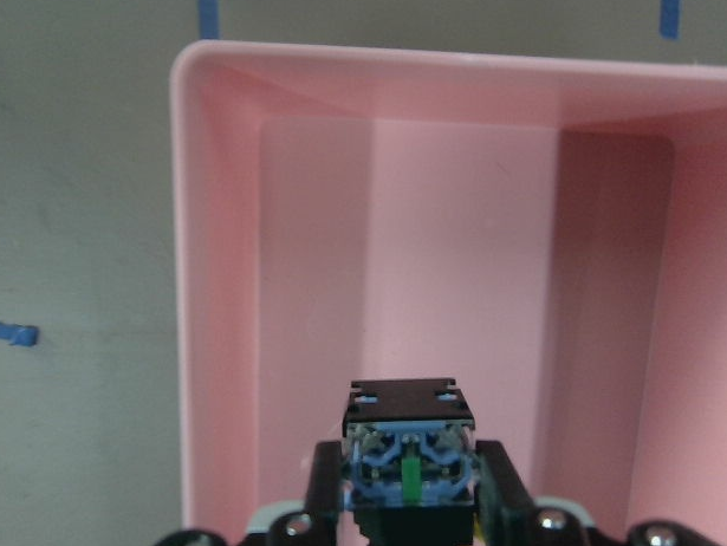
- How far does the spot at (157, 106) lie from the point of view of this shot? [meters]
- 0.283 m.
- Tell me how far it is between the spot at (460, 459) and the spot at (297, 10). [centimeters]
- 23.1 cm.
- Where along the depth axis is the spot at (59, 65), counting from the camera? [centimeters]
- 28.0 cm.
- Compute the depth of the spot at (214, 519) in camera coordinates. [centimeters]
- 23.9 cm.
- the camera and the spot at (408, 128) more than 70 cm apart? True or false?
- False.
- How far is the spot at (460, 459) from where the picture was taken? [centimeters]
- 14.4 cm.
